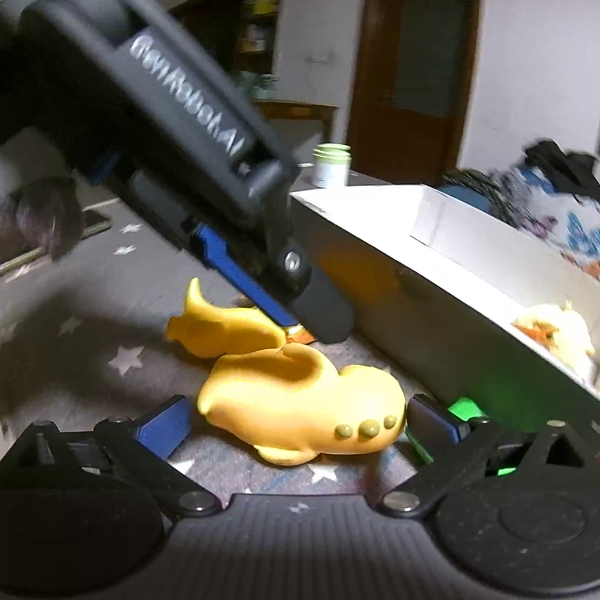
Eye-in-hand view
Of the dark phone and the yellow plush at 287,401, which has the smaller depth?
the yellow plush
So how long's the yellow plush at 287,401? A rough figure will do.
8 cm
